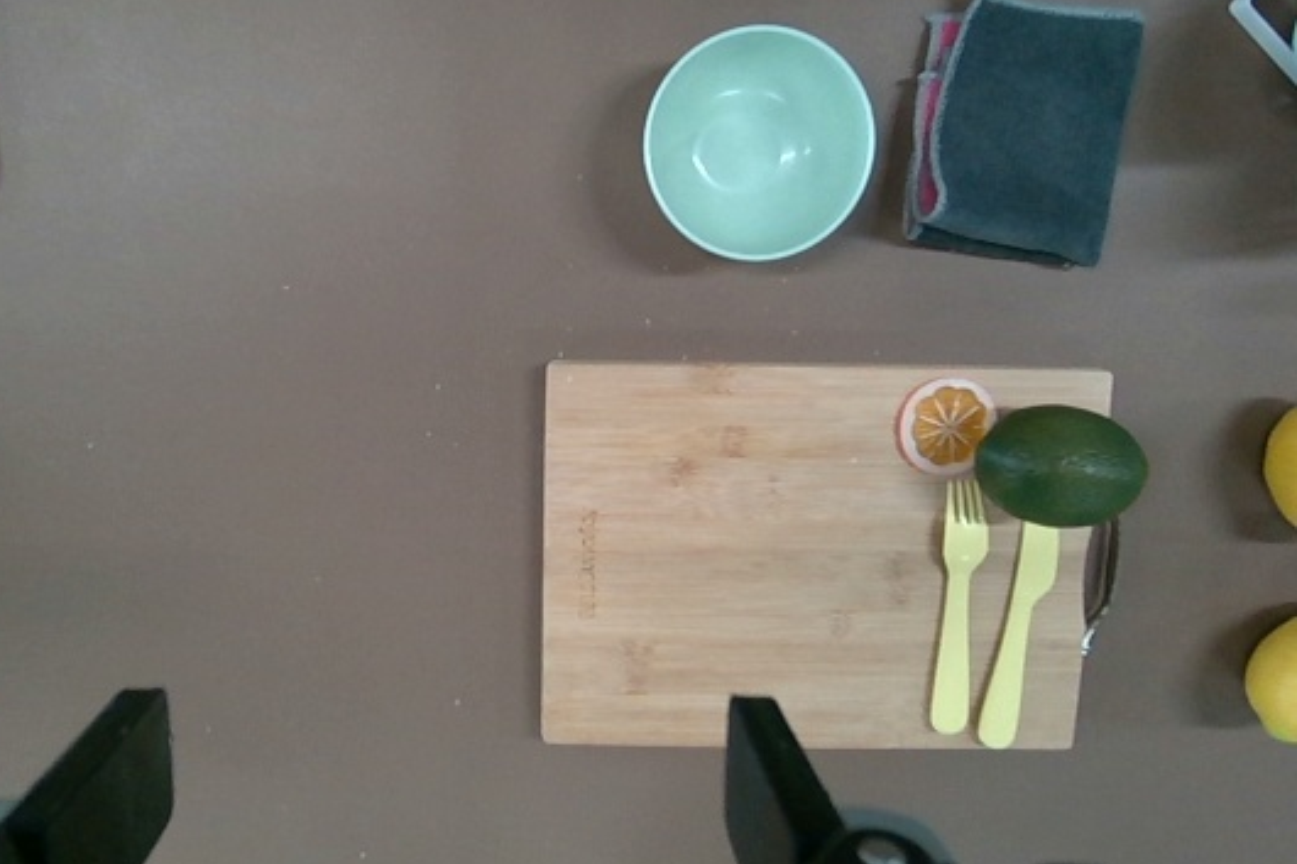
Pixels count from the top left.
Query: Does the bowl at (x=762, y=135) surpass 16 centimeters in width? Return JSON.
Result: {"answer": false}
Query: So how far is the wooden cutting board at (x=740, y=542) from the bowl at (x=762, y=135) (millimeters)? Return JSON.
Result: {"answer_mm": 235}
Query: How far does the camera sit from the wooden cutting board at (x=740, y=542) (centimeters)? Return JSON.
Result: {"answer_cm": 56.2}
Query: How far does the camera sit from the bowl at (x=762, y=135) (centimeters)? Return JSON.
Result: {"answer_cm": 52.4}
